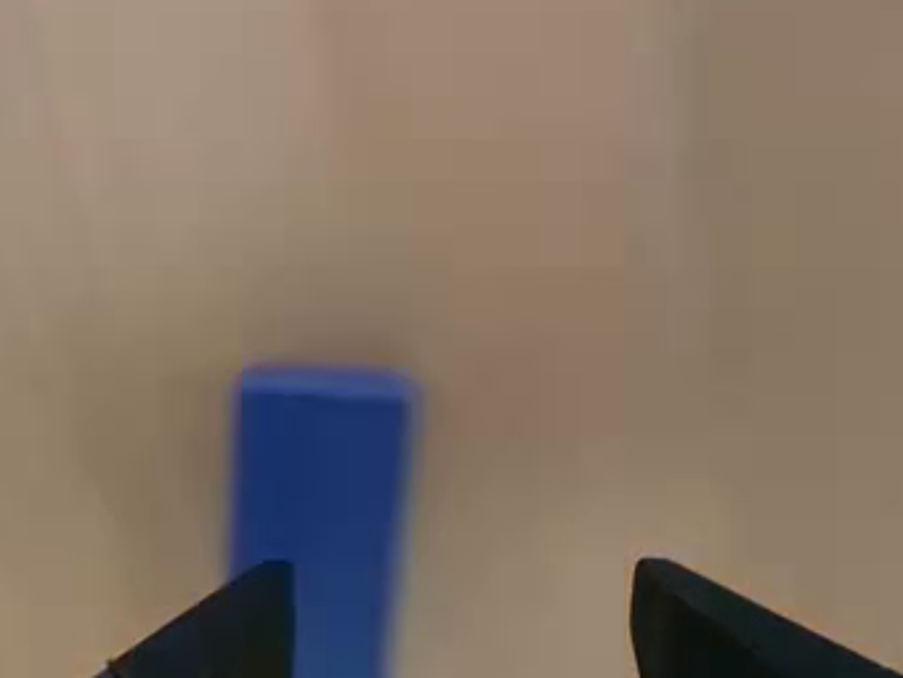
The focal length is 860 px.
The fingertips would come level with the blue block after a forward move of 1.4 inches.
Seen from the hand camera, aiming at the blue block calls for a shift up.
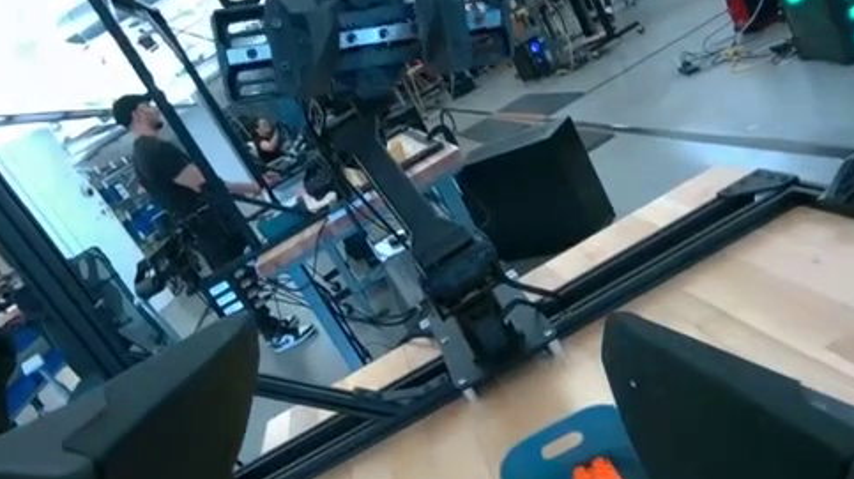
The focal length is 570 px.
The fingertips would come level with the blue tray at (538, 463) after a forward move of 9.8 inches.
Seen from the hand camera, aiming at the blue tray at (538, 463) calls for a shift down.
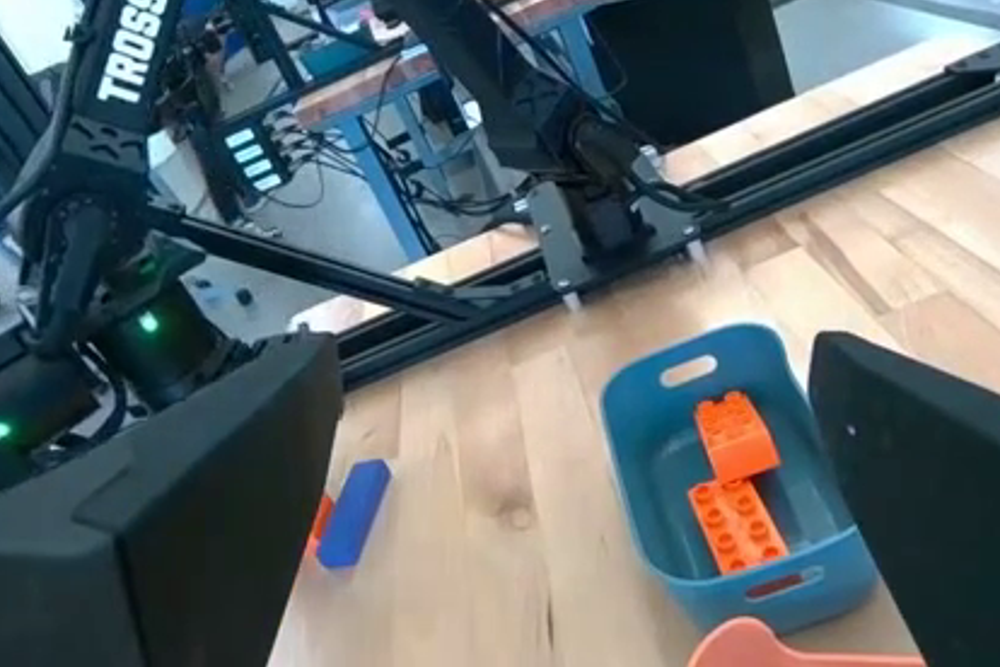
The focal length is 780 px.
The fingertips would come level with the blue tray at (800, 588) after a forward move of 5.7 inches.
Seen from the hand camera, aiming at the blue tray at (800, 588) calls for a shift down.
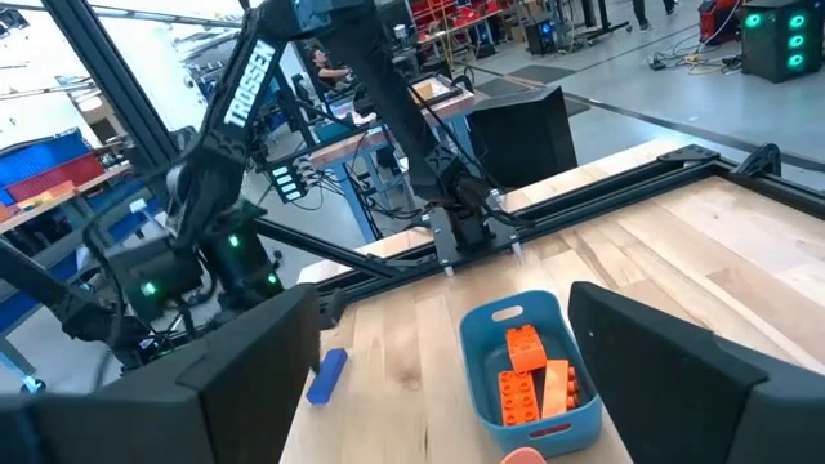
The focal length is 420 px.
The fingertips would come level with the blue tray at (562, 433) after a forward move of 5.6 inches.
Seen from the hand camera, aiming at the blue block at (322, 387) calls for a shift down.
